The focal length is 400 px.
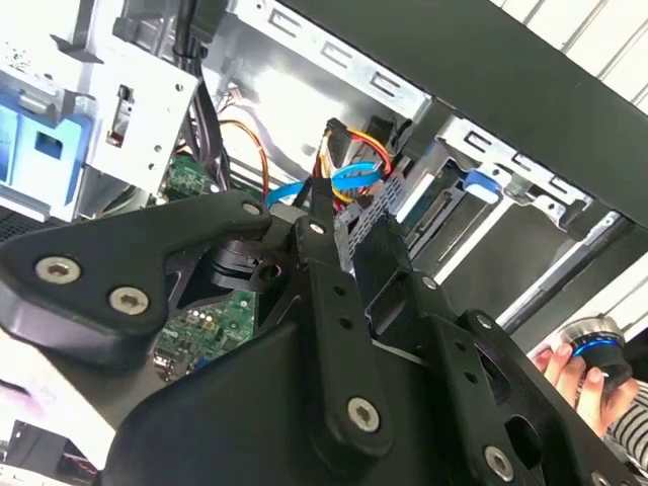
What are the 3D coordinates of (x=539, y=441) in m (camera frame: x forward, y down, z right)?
(0.089, 0.045, 0.049)

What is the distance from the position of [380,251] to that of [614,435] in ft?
2.741

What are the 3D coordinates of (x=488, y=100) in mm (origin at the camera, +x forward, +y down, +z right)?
(157, -55, 65)

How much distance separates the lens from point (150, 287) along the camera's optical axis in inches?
2.76

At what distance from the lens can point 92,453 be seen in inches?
2.43

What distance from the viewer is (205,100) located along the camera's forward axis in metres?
0.203

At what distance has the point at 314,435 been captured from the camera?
0.201ft

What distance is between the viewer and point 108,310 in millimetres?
62

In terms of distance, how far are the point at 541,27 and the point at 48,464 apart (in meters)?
0.524

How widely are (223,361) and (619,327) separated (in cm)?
52.5

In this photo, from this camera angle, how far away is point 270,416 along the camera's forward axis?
2.50 inches

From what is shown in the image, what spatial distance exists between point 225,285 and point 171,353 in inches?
15.68

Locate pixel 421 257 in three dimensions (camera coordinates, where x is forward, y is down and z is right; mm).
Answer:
(220, 9, 55)

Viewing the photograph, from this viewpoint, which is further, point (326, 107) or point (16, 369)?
point (326, 107)

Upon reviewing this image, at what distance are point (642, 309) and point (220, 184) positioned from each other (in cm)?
46.6

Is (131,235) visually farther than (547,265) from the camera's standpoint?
No

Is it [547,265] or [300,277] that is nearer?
[300,277]

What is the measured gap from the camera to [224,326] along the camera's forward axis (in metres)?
0.435

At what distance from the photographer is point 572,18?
0.296 metres

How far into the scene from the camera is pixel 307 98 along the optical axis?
325 millimetres

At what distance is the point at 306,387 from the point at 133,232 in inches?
1.79

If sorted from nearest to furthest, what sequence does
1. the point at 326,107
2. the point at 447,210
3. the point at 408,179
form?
the point at 447,210 < the point at 408,179 < the point at 326,107

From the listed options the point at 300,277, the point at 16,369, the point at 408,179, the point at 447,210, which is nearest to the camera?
the point at 16,369
